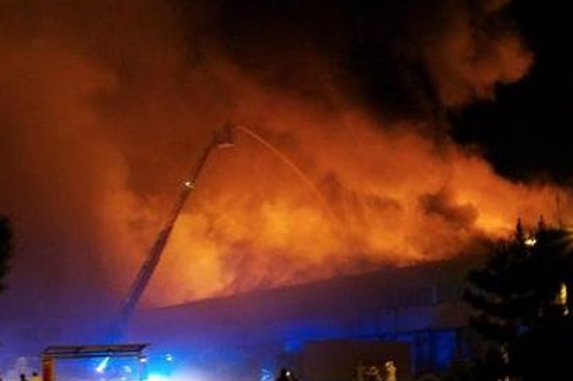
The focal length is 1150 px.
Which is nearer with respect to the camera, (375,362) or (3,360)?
(375,362)

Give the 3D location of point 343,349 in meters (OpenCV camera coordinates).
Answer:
(2.83, 7.95, 57.35)

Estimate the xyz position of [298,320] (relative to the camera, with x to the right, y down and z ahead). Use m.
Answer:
(0.71, 7.71, 68.17)

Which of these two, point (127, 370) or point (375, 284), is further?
point (375, 284)

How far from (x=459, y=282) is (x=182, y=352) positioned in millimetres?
22579

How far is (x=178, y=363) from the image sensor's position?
237 ft

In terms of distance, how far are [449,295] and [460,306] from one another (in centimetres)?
323

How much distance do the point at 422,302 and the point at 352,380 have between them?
12.2 meters

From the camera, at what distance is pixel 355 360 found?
54.6 metres

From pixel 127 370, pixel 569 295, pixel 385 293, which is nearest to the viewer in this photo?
pixel 569 295

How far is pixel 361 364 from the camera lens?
45.1m

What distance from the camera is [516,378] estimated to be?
14635 millimetres

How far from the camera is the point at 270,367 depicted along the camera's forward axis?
6437 cm

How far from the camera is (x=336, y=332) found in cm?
6567

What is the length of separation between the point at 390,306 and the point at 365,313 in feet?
6.09

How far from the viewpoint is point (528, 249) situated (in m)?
15.3

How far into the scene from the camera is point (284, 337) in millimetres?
68271

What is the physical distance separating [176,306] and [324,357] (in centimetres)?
2275

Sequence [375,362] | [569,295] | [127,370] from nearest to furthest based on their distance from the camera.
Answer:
[569,295], [127,370], [375,362]

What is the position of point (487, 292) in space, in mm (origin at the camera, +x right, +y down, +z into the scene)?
(2623, 1336, 14962)

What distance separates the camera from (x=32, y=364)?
6916 cm

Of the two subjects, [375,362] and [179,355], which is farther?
[179,355]

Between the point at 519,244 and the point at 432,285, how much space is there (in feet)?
156
